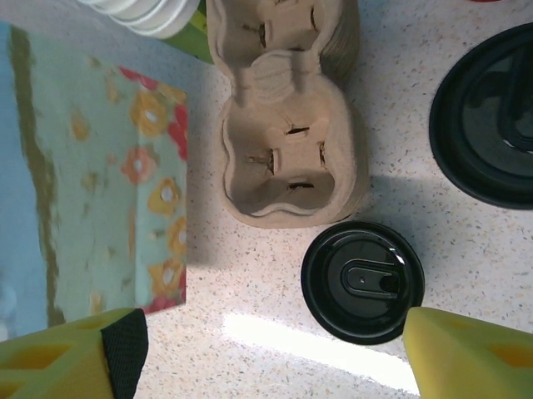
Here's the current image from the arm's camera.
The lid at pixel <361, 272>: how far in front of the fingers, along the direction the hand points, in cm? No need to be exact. The lid at pixel <361, 272> is 14 cm ahead.
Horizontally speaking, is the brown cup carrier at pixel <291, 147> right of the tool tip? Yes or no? Yes.
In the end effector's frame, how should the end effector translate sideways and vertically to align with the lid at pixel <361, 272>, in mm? It's 71 mm right and 88 mm down in the gripper's frame.
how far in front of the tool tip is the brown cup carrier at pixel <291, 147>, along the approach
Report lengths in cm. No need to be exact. Close to 19 cm.
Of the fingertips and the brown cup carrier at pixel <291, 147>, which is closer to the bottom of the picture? The fingertips are closer to the bottom edge than the brown cup carrier at pixel <291, 147>.
